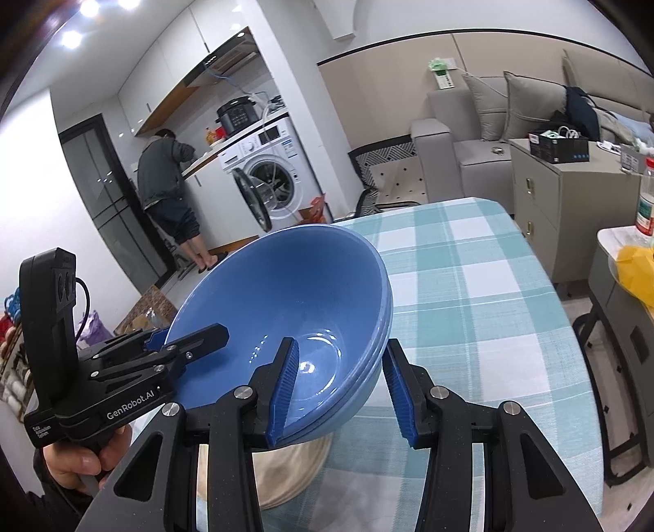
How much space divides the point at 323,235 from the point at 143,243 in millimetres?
2704

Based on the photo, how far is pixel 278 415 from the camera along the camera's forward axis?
0.252 ft

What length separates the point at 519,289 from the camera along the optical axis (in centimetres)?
27.9

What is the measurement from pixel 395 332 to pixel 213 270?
0.228 meters

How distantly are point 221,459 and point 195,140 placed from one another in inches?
113.91

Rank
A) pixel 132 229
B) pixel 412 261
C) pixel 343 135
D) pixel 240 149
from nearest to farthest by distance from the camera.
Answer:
pixel 412 261
pixel 240 149
pixel 343 135
pixel 132 229

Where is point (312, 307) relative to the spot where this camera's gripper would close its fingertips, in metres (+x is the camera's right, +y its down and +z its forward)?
(-0.022, -0.017, 0.076)

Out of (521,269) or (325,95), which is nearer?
(521,269)

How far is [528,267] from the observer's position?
297 millimetres

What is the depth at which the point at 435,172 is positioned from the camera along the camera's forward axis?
105.4 cm

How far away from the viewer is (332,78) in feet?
4.661

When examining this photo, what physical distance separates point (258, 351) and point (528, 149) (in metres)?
0.915

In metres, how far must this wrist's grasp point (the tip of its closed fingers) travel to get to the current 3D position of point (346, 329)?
0.051

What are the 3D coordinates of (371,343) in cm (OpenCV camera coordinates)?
(1.3, 2.4, 9.8)

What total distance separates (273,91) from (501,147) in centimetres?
175.7

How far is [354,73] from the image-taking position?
1.359 metres

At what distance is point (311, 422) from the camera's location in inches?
3.53

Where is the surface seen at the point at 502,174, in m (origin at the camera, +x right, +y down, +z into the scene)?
(0.770, -0.511, 0.915)

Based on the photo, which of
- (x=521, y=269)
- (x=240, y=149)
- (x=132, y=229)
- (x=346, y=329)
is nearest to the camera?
(x=346, y=329)

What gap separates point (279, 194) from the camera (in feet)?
5.228

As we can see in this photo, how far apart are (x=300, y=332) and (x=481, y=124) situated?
1.701m

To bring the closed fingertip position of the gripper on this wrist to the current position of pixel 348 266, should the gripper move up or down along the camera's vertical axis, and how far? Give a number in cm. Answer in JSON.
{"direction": "up", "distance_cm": 4.8}

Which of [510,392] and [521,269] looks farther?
[521,269]

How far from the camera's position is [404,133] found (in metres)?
1.594

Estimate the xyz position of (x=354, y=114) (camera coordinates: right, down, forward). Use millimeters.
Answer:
(123, -1282, 1590)

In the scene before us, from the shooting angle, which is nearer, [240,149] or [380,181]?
[240,149]

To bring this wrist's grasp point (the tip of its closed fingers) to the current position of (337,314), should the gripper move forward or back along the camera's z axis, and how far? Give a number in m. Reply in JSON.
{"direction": "forward", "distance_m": 0.059}
